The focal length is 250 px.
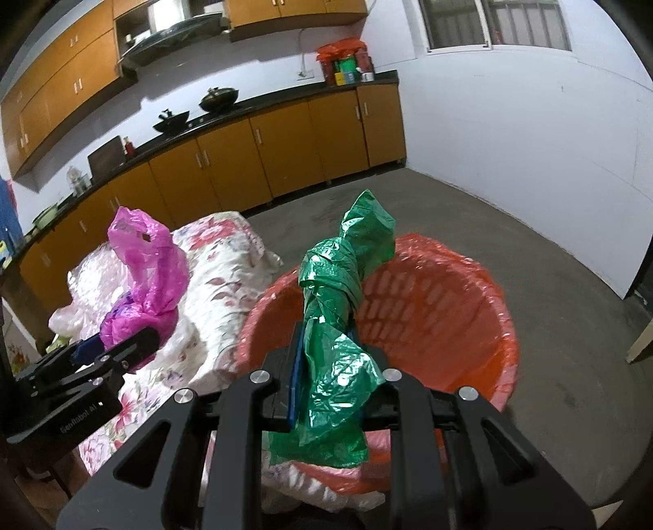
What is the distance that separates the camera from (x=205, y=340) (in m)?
0.259

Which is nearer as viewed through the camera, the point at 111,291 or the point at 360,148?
the point at 111,291

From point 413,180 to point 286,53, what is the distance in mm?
1610

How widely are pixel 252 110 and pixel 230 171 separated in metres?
0.452

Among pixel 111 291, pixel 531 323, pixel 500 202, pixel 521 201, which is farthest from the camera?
pixel 500 202

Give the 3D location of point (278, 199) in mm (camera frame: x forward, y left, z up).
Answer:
(1889, 366, 505)

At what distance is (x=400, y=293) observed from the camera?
350 mm

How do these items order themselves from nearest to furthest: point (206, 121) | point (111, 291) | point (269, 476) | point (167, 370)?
point (269, 476) → point (167, 370) → point (111, 291) → point (206, 121)

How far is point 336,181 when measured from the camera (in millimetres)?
1929

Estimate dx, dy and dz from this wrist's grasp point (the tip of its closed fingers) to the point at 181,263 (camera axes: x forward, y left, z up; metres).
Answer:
(0.026, 0.102, 0.037)

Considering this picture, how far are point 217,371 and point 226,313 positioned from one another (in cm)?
8.5

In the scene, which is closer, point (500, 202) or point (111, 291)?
point (111, 291)

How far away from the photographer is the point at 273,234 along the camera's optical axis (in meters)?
1.511

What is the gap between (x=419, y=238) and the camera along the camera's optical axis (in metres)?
0.330

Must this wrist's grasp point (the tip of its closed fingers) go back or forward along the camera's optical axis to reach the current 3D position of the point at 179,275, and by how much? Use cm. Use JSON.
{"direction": "forward", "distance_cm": 2.3}

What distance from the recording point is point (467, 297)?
26.2 centimetres

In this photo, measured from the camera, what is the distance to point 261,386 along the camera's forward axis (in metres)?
0.069

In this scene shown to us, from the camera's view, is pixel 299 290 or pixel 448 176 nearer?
pixel 299 290

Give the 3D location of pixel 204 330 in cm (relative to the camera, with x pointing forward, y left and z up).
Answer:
(27.1, 14.6, -7.9)

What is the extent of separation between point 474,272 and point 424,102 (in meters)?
1.748

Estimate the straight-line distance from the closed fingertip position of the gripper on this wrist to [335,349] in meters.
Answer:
0.048

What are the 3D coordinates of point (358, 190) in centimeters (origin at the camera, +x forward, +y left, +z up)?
(177.8, -23.7, 54.5)

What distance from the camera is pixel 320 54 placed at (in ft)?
5.416

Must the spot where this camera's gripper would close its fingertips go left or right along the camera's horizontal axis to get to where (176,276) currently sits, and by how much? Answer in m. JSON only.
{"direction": "left", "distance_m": 0.102}

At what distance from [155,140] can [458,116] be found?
2375 mm

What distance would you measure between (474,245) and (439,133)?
92.3 cm

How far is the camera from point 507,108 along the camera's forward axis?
86.7 cm
